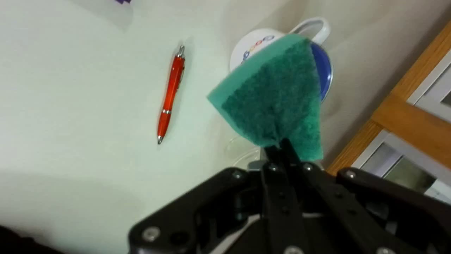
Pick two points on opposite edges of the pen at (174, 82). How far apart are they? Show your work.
True size ≈ 13.8 cm
Edges: (159, 144), (183, 45)
Apparent size = √((183 - 159)² + (144 - 45)²) = 102 px
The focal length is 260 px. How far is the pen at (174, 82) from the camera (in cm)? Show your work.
Depth = focal length × true size / apparent size = 260 × 13.8 / 102 = 35.2 cm
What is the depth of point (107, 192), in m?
0.385
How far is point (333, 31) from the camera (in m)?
0.351
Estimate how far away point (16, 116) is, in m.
0.296
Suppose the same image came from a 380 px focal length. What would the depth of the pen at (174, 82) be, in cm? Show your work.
Depth = focal length × true size / apparent size = 380 × 13.8 / 102 = 51.4 cm
